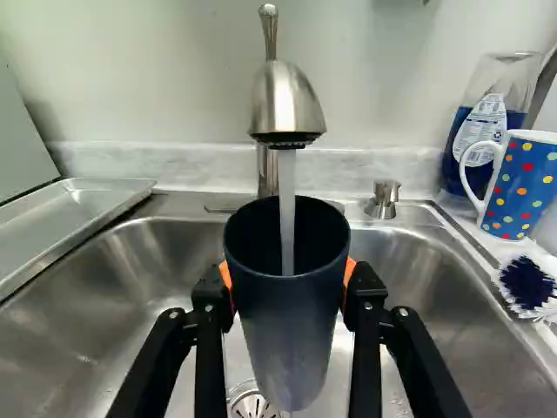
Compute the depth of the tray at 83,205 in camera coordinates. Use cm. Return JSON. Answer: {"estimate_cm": 39.9}
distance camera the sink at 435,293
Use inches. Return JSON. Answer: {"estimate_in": 11.2}
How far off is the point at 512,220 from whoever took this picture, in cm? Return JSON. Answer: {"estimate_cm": 28.3}
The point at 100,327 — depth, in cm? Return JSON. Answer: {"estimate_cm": 31.7}
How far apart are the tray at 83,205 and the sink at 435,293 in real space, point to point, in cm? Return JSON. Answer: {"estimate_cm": 62.6}
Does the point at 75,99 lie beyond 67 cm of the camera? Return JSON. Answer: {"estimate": false}
